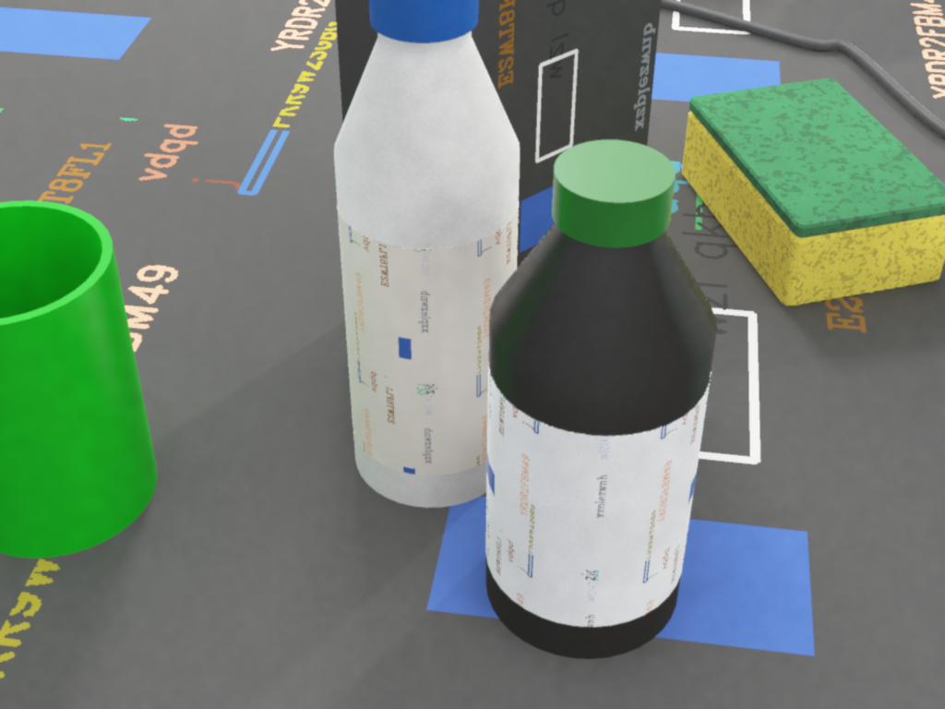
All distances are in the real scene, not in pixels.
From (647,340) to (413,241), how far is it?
8.3cm

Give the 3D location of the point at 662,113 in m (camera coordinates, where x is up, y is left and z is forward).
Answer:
(0.120, -0.094, 0.668)

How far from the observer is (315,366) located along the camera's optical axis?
51.3cm

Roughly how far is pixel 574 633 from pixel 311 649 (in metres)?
0.08

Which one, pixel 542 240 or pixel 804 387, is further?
pixel 804 387

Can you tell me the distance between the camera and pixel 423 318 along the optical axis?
0.40 metres

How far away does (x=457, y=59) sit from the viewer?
1.213 feet

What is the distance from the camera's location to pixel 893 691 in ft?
1.30

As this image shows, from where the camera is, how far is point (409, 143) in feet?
1.22

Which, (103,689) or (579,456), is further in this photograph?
(103,689)

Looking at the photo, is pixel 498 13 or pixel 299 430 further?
pixel 299 430

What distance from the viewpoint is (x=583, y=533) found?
0.37 m

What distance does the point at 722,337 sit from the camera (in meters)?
0.53

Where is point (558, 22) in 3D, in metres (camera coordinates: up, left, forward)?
(0.110, -0.029, 0.447)

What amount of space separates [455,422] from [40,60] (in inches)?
15.70

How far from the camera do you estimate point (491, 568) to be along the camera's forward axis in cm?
41.0

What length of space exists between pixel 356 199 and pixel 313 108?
11.70 inches

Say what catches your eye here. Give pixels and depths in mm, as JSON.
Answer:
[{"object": "bottle", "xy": [424, 250], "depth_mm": 388}]
